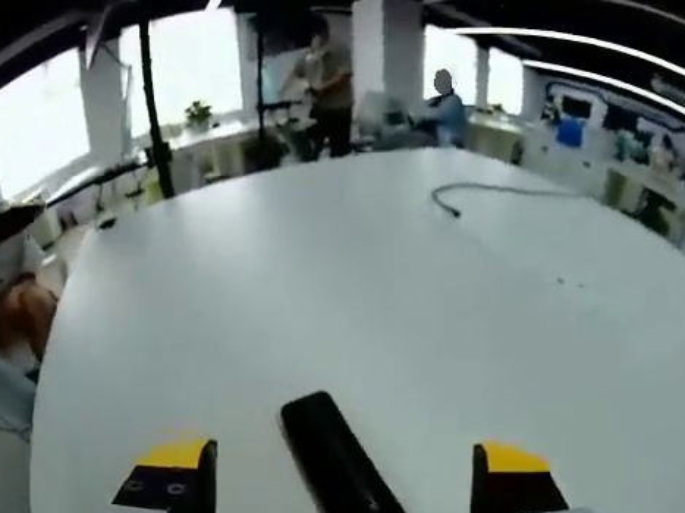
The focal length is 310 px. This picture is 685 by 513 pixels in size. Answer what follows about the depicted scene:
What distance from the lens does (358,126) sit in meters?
2.906

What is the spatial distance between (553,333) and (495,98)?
5932mm

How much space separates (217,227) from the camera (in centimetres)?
47.7

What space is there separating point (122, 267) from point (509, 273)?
54.0cm

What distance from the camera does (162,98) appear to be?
2998 millimetres

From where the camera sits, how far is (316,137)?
2307 millimetres

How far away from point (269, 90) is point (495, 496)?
2.016m

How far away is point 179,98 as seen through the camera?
10.264 ft

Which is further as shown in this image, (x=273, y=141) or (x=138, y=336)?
(x=273, y=141)

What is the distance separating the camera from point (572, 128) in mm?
2273

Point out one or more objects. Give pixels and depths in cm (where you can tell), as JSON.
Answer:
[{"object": "dark cable", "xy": [484, 186]}, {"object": "black remote control", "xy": [361, 504], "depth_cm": 12.6}, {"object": "white table", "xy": [456, 314], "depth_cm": 28.0}]

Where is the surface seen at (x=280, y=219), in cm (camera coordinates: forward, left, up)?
(49.0, 9.8, 6.1)

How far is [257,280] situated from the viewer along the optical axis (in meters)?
0.341

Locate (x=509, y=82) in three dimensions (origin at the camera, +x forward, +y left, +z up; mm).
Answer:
(4538, -3067, 3362)

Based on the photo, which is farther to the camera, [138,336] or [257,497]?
[138,336]

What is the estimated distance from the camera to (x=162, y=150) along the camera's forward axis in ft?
2.504

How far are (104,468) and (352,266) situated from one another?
324mm

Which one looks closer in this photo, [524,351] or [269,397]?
[269,397]
